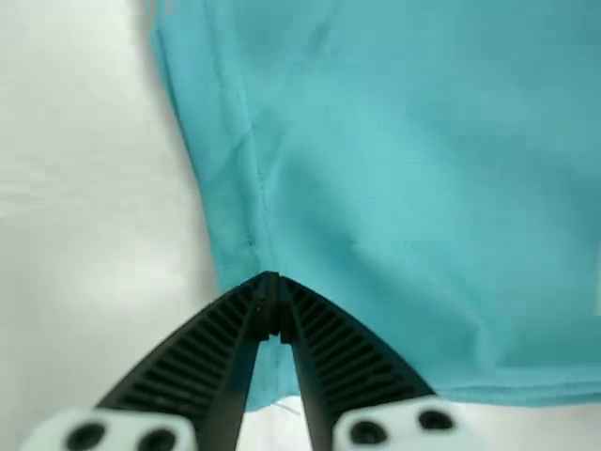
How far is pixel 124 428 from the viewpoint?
7.3 cm

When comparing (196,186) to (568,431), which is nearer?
(196,186)

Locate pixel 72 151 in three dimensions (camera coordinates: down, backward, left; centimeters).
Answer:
(-2.4, -13.9, 7.4)

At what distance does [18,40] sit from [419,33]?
0.395 ft

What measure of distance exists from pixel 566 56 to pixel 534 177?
0.117 feet

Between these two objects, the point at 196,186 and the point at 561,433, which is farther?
the point at 561,433

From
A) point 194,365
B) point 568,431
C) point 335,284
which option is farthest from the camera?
point 568,431

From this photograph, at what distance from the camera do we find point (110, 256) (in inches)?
5.93

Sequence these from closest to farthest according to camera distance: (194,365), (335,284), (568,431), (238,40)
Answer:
1. (194,365)
2. (238,40)
3. (335,284)
4. (568,431)

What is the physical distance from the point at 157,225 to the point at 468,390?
0.124m

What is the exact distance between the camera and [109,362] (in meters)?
0.165

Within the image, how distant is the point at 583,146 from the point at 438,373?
0.288 feet

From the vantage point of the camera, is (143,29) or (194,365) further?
(143,29)

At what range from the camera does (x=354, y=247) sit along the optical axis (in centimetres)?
13.9

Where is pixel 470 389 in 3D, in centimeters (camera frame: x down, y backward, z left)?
(5.8, -15.2, -6.1)

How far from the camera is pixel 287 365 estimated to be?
0.482 feet

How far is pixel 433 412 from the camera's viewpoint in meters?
0.078

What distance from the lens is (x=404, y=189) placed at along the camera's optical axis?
0.134 metres

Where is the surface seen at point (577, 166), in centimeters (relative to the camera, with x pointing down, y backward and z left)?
(-1.8, -13.2, -8.6)

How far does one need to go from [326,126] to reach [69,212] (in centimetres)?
9.2

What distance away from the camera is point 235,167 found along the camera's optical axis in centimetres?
13.2

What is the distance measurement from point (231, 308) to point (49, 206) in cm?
8.1

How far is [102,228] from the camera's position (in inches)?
5.80
